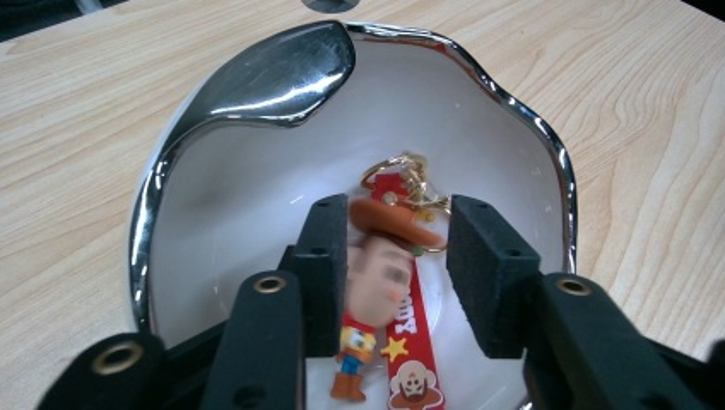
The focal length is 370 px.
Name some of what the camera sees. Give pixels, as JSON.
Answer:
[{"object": "rubbery cowboy keychain", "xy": [382, 282]}, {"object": "white bowl", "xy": [257, 197]}]

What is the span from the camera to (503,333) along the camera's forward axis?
0.08 m
